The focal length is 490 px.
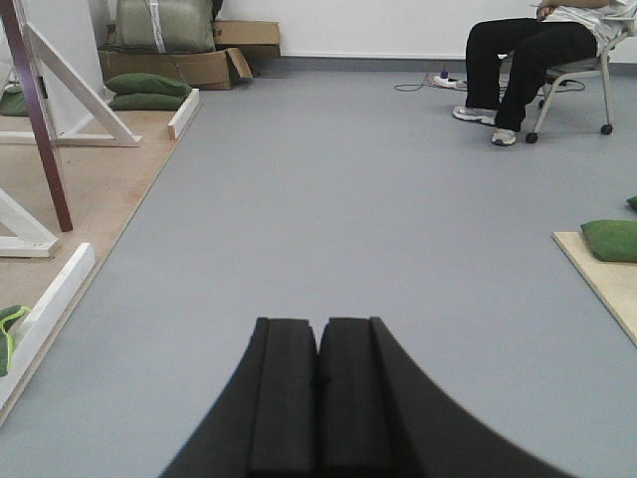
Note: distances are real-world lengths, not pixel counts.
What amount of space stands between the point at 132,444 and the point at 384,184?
1.48m

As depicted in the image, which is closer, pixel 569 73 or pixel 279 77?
pixel 569 73

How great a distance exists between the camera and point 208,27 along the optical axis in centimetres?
328.8

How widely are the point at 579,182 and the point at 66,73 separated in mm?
2417

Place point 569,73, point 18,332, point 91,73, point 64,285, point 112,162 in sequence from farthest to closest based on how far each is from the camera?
point 91,73 → point 569,73 → point 112,162 → point 64,285 → point 18,332

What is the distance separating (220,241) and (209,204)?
292mm

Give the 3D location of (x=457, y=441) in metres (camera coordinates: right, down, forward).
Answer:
(0.024, 0.038, 0.086)

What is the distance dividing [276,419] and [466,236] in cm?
184.4

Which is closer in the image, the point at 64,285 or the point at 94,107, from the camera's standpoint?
the point at 64,285

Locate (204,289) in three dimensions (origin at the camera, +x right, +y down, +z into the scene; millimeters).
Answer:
(-356, 213, 1548)

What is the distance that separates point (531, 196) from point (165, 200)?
155.8 cm

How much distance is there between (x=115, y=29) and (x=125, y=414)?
2.77 metres

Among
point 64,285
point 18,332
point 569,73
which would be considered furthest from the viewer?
point 569,73

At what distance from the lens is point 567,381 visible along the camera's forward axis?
126.0 cm

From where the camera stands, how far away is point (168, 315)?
4.741 ft

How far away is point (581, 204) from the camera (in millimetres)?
2084

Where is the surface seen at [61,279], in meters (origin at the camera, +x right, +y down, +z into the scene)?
(-0.740, 0.167, 1.430)

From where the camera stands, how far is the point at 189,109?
287.4 cm

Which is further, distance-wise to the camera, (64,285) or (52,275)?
(52,275)

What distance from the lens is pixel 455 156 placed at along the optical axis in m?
2.50

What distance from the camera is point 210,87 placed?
11.163 ft

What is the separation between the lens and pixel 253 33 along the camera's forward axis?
137.77 inches

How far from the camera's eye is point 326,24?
3.73m
